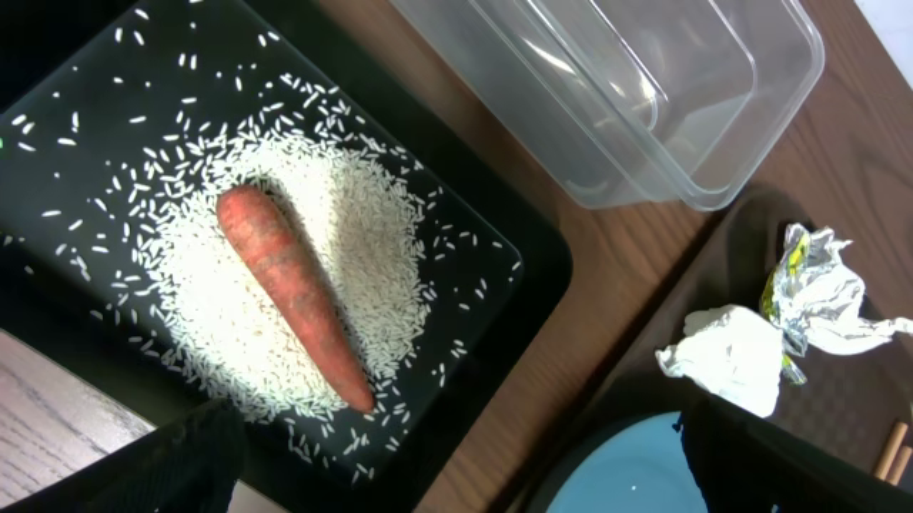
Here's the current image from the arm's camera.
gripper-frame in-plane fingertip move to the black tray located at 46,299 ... left by 7.4 inches / down by 1.4 inches
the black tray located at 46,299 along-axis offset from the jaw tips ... 4.2 inches
